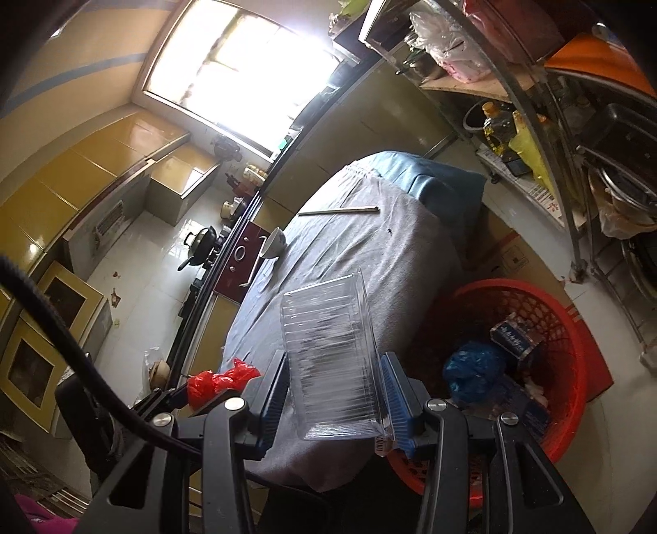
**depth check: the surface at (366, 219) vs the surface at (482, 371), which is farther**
The surface at (366, 219)

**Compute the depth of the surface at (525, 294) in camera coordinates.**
204 mm

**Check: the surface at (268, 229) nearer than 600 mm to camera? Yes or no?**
No

